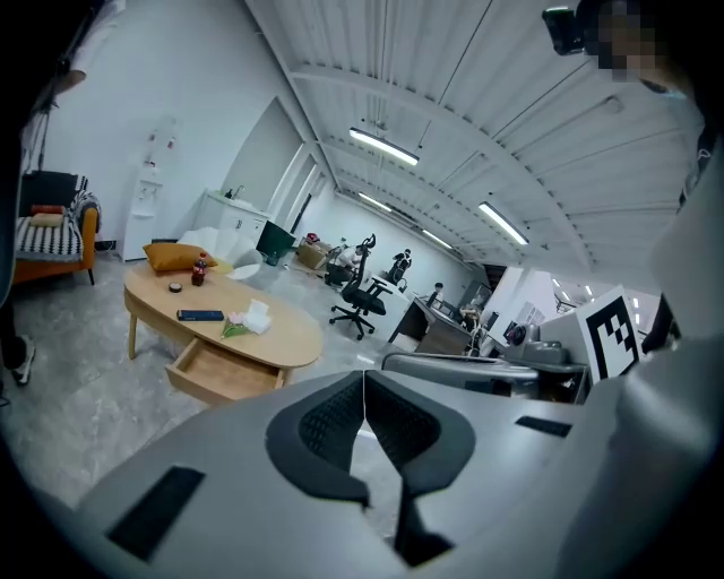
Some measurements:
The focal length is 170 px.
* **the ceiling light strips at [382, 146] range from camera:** 212.0 centimetres
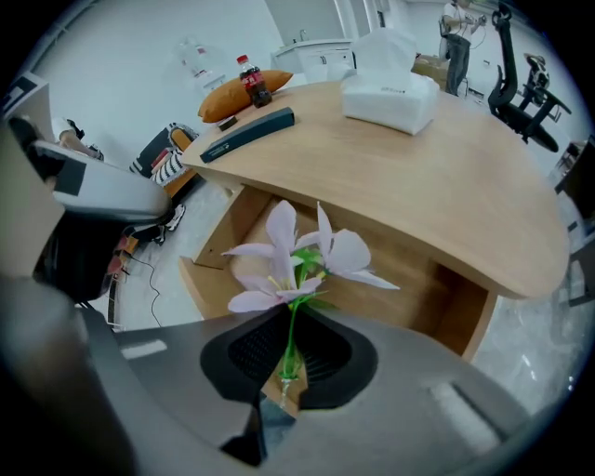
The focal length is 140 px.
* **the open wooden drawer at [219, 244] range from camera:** 21.5 centimetres
